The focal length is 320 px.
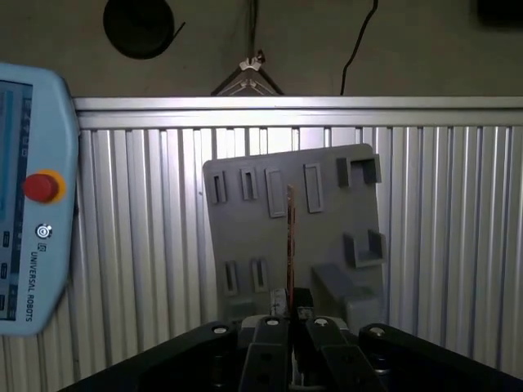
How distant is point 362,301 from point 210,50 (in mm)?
1093

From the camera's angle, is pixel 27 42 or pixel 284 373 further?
pixel 27 42

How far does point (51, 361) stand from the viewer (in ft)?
1.28

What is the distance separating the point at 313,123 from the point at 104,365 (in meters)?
0.39

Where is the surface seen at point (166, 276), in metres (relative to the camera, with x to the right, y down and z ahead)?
(-0.117, 0.095, 0.393)

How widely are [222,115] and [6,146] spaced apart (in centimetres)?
23.1

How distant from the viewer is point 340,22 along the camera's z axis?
3.812 feet

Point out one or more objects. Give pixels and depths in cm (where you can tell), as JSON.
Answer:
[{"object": "ribbed counter", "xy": [139, 246], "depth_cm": 38.6}, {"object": "gray slotted tray", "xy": [327, 216], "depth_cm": 39.3}, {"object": "memory stick", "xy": [290, 237]}]

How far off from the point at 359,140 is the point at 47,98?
352 millimetres

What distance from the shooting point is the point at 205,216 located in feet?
1.28

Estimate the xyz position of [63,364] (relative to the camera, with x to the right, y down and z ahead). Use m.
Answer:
(-0.243, 0.202, 0.392)

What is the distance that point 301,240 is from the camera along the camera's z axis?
0.39m

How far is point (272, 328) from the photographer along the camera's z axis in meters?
0.11

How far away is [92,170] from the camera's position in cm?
37.3

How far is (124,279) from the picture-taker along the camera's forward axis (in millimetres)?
387

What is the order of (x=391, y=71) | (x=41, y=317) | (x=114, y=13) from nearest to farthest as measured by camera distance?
(x=41, y=317)
(x=114, y=13)
(x=391, y=71)

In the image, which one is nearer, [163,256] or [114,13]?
[163,256]

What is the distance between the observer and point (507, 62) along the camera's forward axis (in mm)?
1246
